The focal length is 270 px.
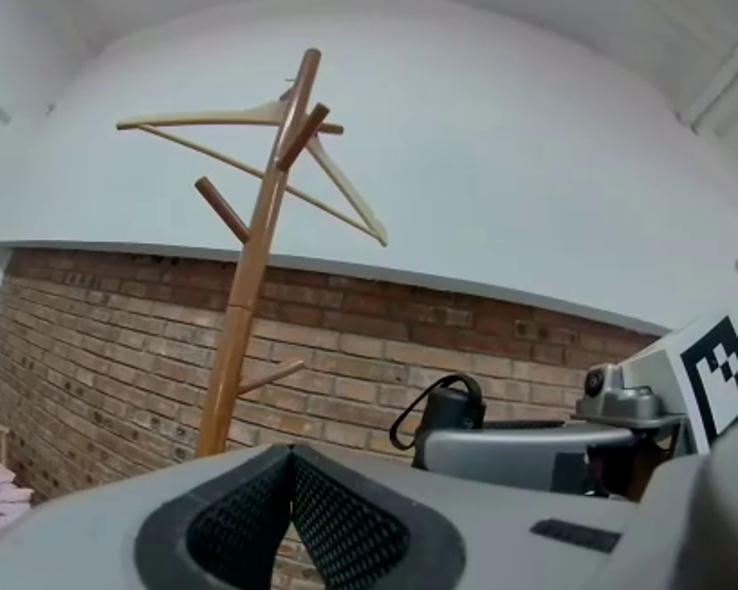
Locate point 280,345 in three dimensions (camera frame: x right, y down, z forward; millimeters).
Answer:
(-232, 136, 691)

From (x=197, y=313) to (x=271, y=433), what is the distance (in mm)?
414

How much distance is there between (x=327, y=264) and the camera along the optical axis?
65.6 cm

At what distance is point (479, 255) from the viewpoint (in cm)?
66.5

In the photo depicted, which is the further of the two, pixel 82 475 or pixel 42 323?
pixel 42 323

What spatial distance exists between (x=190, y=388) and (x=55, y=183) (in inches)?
44.52

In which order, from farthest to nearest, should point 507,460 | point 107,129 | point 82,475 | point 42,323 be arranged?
point 107,129 → point 42,323 → point 82,475 → point 507,460

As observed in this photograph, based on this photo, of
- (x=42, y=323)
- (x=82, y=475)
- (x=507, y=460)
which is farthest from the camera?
(x=42, y=323)

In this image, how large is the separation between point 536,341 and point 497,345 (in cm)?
13.4

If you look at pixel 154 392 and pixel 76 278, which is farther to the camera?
pixel 76 278

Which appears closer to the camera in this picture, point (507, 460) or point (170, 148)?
point (507, 460)

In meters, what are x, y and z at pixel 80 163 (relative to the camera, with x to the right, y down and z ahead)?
(-1.136, -0.598, 0.662)

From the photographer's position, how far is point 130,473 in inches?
20.33

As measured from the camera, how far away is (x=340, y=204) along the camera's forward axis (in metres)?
0.666

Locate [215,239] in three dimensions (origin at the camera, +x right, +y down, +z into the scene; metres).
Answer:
(-0.381, -0.151, 0.612)

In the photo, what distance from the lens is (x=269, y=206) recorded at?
0.302 metres

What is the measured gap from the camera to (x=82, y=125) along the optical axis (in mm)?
733

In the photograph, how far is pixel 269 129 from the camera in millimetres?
726

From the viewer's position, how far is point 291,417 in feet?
2.100

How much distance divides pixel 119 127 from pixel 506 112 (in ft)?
3.490

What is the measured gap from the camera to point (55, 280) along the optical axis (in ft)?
2.135

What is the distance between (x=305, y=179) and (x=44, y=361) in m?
1.217

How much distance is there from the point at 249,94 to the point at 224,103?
0.096 metres
